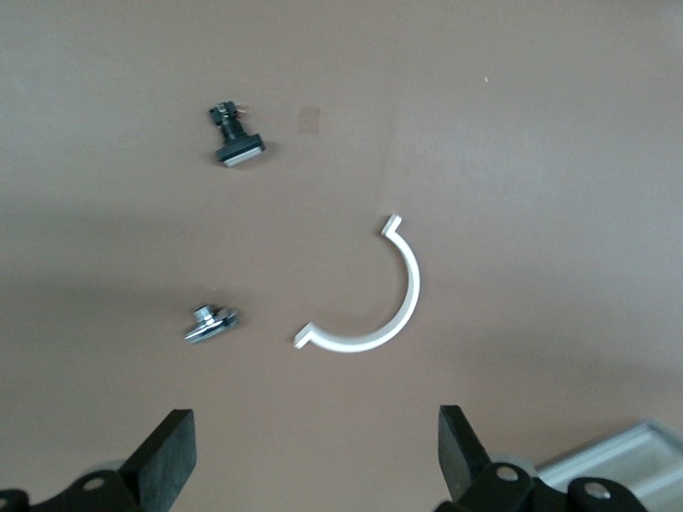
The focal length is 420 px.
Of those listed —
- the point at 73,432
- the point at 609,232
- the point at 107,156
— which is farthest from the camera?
the point at 609,232

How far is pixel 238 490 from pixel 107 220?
0.38 metres

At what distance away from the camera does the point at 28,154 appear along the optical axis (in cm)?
43.0

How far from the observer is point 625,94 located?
1.662 feet

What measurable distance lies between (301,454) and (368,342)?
0.18 metres

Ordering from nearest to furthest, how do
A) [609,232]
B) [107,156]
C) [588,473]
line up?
1. [107,156]
2. [609,232]
3. [588,473]

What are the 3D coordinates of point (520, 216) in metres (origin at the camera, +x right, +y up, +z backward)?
(0.220, 0.056, -0.518)

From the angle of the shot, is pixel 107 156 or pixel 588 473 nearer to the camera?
pixel 107 156

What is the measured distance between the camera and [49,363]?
472mm

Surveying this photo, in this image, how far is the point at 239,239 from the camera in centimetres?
47.6

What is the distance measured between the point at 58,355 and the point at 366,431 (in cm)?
38.5

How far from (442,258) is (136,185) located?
1.196 ft

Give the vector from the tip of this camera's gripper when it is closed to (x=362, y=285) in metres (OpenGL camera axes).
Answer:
(0.032, 0.032, -0.342)

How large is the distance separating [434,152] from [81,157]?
391 mm

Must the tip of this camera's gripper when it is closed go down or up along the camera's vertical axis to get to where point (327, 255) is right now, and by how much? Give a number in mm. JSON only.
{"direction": "up", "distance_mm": 68}

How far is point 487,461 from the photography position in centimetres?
11.5

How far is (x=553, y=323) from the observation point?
0.55 meters

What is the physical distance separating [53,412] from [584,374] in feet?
2.25

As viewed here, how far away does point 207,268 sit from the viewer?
1.566ft

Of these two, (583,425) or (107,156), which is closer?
(107,156)

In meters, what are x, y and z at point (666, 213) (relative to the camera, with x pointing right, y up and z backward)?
(0.428, 0.062, -0.546)

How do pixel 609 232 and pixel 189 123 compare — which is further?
pixel 609 232

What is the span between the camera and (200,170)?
45.6 centimetres

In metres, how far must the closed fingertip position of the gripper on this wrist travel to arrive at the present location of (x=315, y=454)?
0.42

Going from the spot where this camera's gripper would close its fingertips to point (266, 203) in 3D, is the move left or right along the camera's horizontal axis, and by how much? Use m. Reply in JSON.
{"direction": "left", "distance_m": 0.079}

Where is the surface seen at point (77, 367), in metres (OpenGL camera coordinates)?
(-0.312, -0.125, -0.478)

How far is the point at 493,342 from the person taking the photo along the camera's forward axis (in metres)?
0.55
